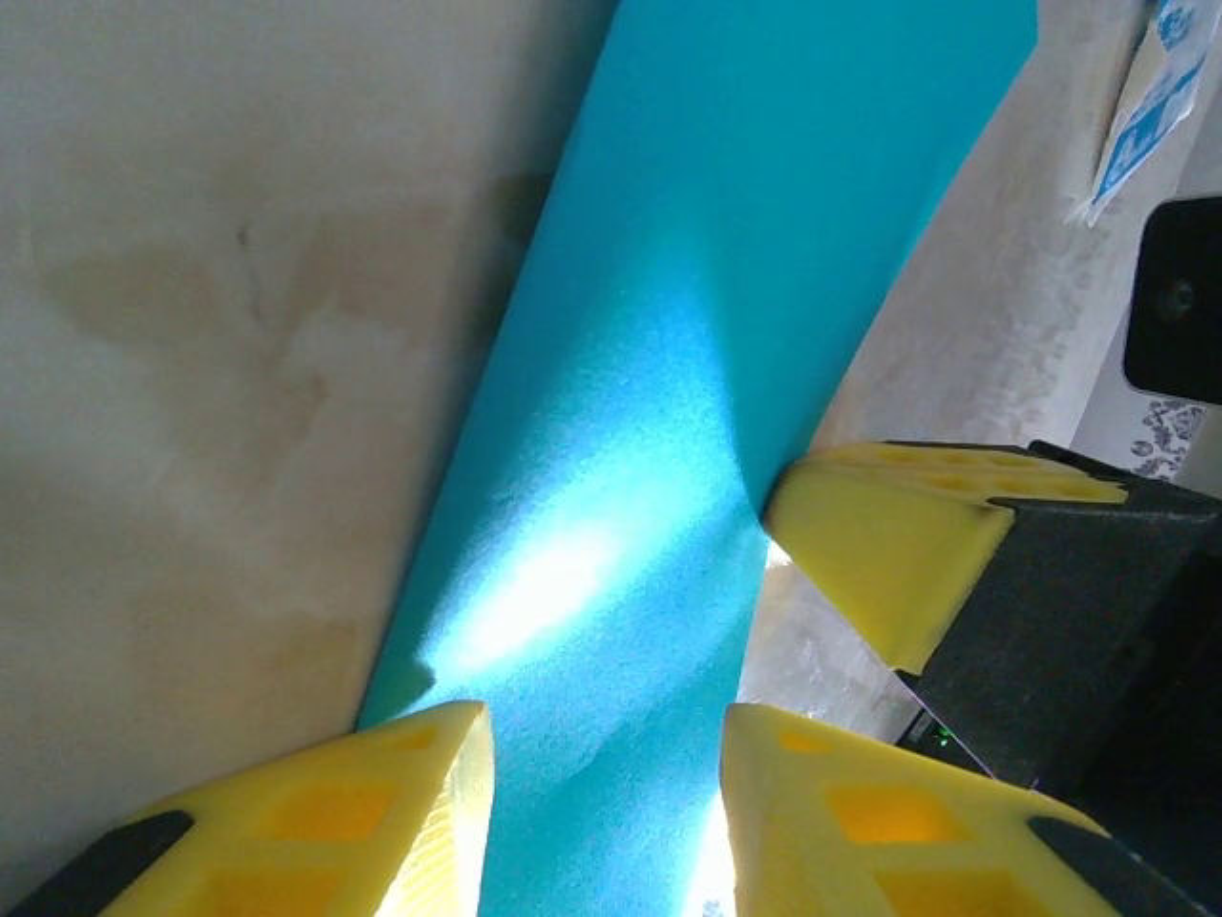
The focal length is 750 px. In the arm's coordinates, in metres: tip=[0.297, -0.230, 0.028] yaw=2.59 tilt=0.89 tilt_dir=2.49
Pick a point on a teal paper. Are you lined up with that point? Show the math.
Teal paper: at (766, 151)
Going straight down, the gripper lands at: (520, 681)
Gap right in the picture ≈ 0.045 m
Gap up in the picture ≈ 0.063 m
Picture right, in the arm's axes = (cos(yaw), sin(yaw)) = (cos(2.59), sin(2.59)) = (-0.852, 0.524)
Picture up, in the arm's axes = (-sin(yaw), cos(yaw)) = (-0.524, -0.852)
Move = gap right × picture right + gap up × picture up = 0.045 × (-0.852, 0.524) + 0.063 × (-0.524, -0.852) = (-0.071, -0.030) m
Target = tip + move = (0.297, -0.230) + (-0.071, -0.030) = (0.226, -0.260) m
Distance to move = √((-0.071)² + (-0.030)²) = 0.077 m
Lined up (within 0.02 m)? 0.077 ≥ 0.02, so no
